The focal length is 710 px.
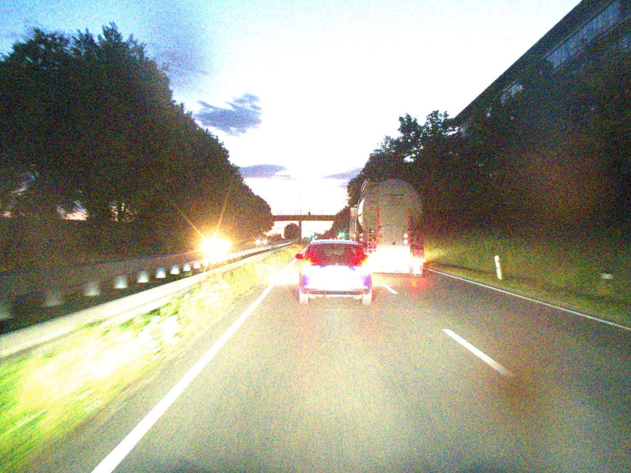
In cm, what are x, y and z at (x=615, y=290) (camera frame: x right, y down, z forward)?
(802, 139, 1872)

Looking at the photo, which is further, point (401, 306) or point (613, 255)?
point (613, 255)

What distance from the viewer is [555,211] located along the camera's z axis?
1838 inches

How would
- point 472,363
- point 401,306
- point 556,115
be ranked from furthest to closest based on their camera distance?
1. point 556,115
2. point 401,306
3. point 472,363

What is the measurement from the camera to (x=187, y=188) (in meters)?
74.2

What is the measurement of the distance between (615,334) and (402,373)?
215 inches

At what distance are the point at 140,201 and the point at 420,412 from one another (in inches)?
2277

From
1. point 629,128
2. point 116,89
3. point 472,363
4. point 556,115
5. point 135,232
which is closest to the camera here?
point 472,363

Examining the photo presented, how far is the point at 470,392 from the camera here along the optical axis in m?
7.13

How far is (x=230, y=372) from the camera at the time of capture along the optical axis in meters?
8.10

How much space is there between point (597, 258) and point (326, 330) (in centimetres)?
1445

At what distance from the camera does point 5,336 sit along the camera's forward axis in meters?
5.60

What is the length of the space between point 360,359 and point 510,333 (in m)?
3.81

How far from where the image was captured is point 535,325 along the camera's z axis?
506 inches

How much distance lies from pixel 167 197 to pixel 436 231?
26.4m

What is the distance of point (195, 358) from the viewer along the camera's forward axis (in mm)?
9017

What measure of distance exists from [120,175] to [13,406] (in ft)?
162

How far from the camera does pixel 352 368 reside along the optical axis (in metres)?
8.38

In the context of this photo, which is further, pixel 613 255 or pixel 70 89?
pixel 70 89

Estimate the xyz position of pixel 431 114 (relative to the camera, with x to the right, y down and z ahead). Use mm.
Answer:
(10414, -10467, 63196)

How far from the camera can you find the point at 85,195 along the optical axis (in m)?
46.7

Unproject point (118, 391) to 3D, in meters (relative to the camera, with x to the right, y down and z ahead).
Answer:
(-1.82, 1.37, 6.58)

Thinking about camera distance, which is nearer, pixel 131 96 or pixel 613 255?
pixel 613 255
